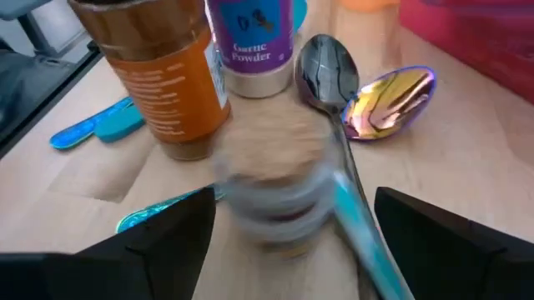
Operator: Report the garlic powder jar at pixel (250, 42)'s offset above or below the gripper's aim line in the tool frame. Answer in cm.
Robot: Up 6.0 cm.
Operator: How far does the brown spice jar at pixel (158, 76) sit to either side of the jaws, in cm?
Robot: Left 5.3 cm.
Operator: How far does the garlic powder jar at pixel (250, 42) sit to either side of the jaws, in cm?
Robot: Left 2.0 cm.
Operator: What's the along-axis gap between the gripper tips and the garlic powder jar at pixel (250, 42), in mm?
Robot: 57 mm.
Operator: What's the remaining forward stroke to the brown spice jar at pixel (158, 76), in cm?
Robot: 1.1 cm.
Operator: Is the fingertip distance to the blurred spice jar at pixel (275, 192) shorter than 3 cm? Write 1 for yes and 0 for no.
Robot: 1
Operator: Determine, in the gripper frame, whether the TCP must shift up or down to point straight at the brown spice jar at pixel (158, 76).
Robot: Up.
